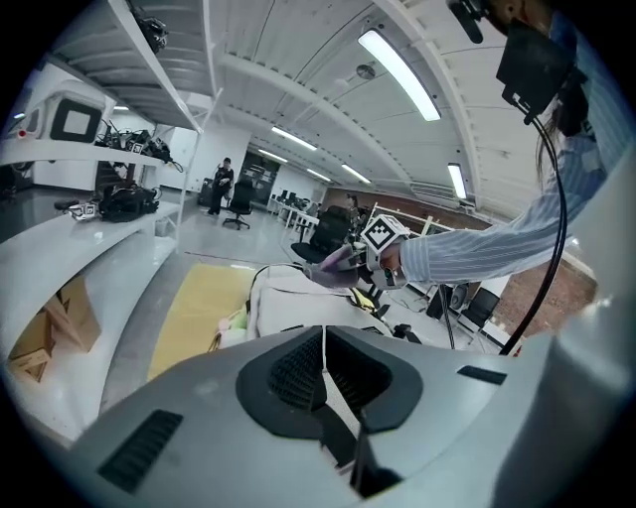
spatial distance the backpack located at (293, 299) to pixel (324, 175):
567.6 centimeters.
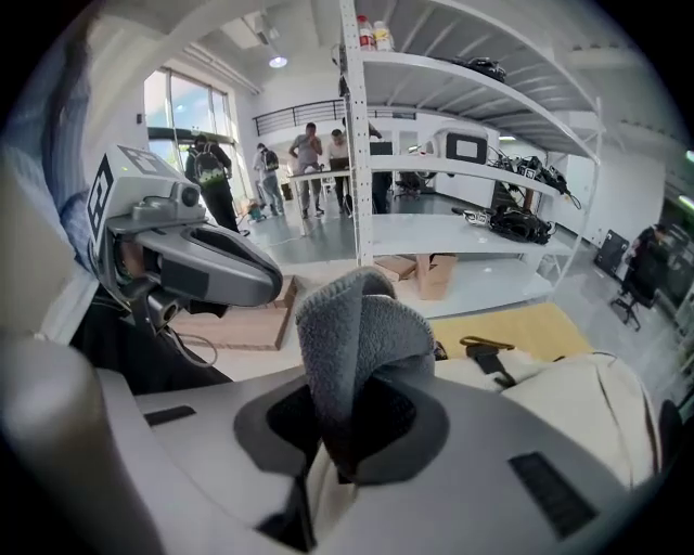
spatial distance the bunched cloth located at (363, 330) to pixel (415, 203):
446.7 centimeters.
